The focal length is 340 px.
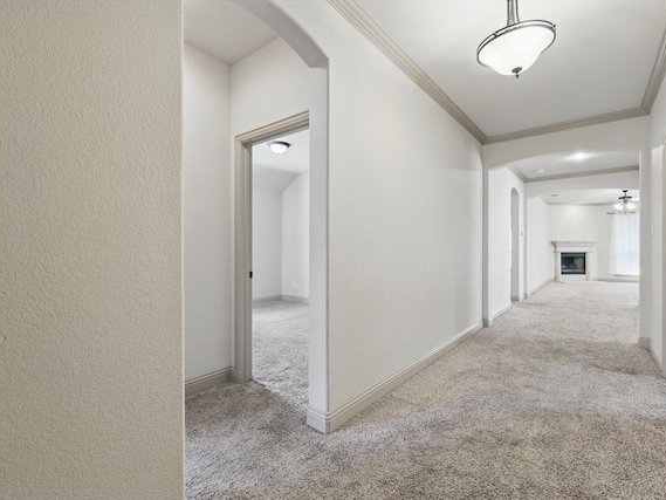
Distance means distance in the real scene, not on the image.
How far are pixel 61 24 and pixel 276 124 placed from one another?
65.5 inches

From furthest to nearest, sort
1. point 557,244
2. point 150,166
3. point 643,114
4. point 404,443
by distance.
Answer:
point 557,244
point 643,114
point 404,443
point 150,166

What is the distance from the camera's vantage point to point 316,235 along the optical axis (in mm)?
2087

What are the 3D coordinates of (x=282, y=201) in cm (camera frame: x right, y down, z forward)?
(-109, -105, 761)

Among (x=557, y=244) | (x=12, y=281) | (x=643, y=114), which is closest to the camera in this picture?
(x=12, y=281)

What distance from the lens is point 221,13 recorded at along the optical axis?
234cm

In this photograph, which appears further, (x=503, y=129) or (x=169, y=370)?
(x=503, y=129)

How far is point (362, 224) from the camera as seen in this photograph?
232cm

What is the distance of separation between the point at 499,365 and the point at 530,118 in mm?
2837

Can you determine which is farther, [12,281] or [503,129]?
[503,129]

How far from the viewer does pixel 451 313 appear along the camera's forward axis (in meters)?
3.68

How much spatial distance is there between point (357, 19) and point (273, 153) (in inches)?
153

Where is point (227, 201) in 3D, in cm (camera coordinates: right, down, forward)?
(-86, -40, 288)

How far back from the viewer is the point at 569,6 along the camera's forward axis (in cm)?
216

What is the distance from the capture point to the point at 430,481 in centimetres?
160

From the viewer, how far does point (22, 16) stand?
958 millimetres

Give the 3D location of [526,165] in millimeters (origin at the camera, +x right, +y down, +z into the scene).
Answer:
(3482, -1515, 6065)

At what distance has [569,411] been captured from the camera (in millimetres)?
2245

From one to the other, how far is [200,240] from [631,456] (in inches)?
117

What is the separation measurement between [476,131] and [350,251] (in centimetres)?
308

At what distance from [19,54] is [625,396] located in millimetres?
3714

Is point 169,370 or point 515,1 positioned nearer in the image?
point 169,370

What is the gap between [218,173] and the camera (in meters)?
2.82
